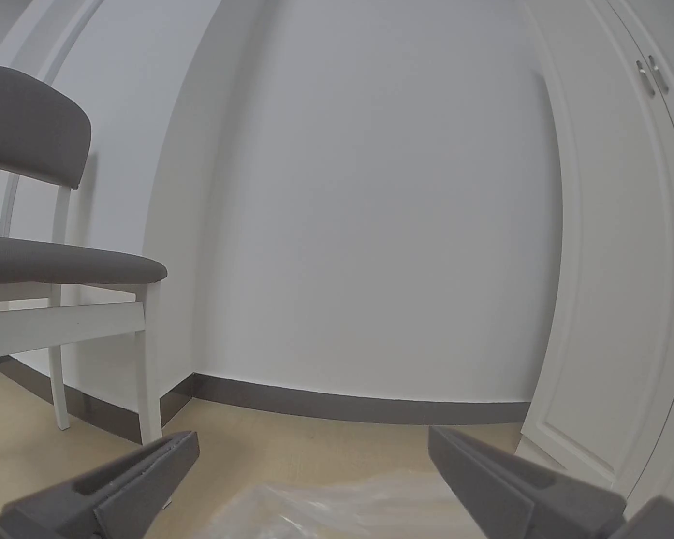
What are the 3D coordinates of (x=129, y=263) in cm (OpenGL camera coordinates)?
(-23.3, 1.5, -22.9)

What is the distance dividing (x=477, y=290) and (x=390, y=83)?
775 mm

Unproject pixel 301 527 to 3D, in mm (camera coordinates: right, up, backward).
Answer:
(-52, -458, -301)

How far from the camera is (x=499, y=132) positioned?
2.739ft

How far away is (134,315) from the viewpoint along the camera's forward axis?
0.845ft

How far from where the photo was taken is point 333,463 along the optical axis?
0.51 m

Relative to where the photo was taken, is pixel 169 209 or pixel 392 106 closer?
pixel 169 209

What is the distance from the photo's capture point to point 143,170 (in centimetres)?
43.5

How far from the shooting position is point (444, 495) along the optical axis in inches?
16.55

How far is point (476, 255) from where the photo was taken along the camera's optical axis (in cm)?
80.0

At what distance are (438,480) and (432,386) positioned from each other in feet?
1.07

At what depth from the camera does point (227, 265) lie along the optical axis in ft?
2.35

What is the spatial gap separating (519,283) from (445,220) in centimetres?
37.3

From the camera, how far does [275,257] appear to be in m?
0.73

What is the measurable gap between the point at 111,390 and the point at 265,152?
0.79 metres

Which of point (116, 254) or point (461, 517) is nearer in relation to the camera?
point (116, 254)

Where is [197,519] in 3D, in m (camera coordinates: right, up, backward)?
(-0.236, -0.428, -0.257)

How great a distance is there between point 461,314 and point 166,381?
92.1 cm

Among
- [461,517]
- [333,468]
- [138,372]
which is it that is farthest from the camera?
[333,468]

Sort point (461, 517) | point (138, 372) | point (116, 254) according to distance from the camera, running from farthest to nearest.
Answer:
point (461, 517) → point (138, 372) → point (116, 254)

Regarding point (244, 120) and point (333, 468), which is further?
point (244, 120)

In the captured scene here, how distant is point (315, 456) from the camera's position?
0.53m

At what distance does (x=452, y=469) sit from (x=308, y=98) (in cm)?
96.3
